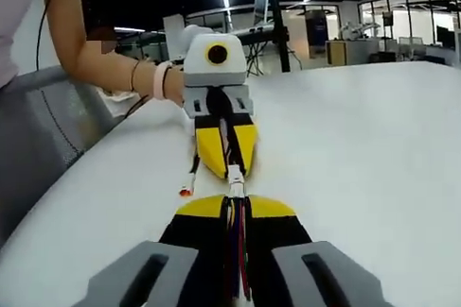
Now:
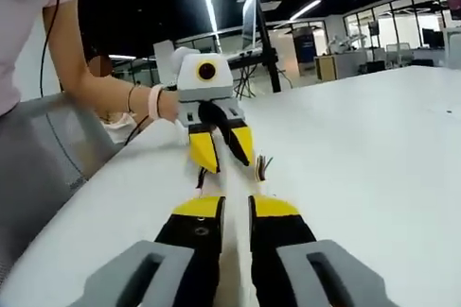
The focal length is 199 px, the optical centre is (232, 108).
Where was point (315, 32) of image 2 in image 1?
[328, 16]
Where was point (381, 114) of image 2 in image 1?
[393, 108]
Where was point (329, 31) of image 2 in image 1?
[343, 17]
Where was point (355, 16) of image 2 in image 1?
[370, 4]
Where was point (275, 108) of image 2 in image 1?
[283, 88]
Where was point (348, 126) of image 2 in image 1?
[358, 116]
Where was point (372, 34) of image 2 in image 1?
[386, 24]
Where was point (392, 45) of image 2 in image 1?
[405, 38]
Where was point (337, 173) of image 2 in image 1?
[344, 168]
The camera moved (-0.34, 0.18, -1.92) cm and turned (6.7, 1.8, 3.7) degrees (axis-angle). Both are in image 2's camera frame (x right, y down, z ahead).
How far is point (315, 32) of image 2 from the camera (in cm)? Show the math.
Same point in image 1: (328, 16)
Lens distortion: too large to triangulate
Depth by eye: about 526.7 cm
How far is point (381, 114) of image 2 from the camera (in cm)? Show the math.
Same point in image 1: (393, 108)
Lens distortion: too large to triangulate
Depth by eye: about 26.6 cm
